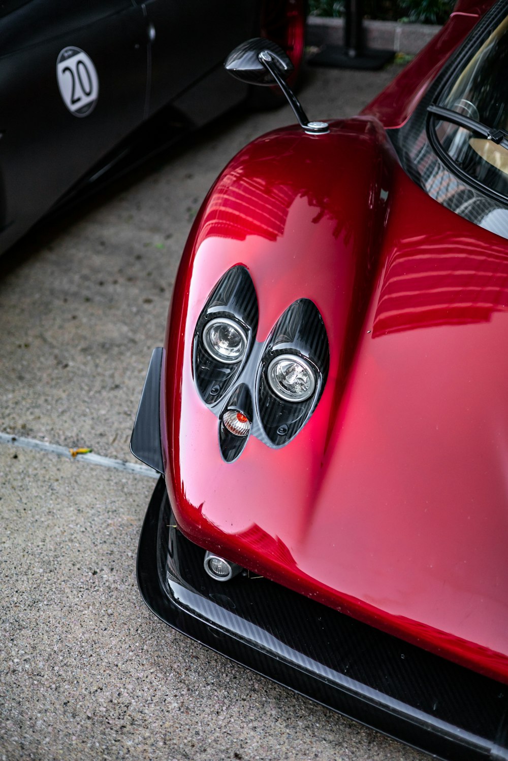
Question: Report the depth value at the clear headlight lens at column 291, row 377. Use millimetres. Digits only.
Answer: 2135

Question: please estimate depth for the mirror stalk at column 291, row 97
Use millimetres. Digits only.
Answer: 2540

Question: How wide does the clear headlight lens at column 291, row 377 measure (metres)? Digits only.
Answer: 0.106

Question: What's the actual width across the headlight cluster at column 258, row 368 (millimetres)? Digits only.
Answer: 274

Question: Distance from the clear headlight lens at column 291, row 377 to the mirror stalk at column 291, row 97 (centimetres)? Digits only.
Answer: 78.3

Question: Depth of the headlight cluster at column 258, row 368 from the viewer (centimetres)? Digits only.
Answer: 214.7

